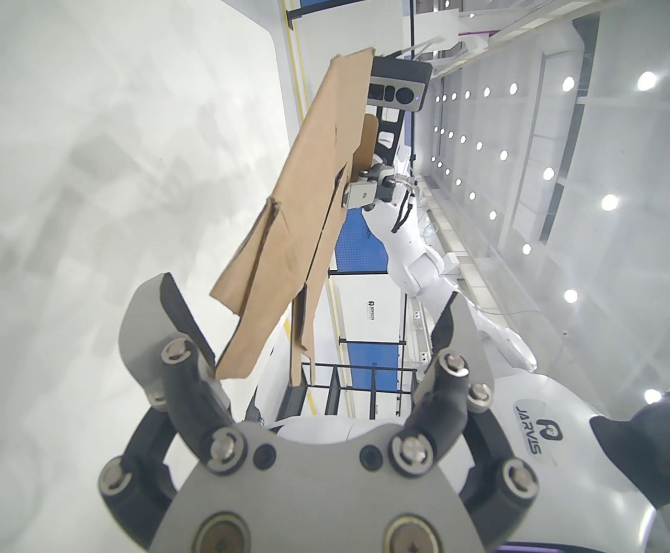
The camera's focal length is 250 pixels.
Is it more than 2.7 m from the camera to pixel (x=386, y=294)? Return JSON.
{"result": true}
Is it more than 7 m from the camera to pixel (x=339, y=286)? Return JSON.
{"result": false}
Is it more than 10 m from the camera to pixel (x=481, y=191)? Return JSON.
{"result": false}
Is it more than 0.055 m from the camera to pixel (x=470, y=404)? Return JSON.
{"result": true}
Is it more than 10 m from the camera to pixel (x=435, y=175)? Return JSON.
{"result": false}
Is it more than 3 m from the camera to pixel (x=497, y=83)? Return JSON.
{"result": true}
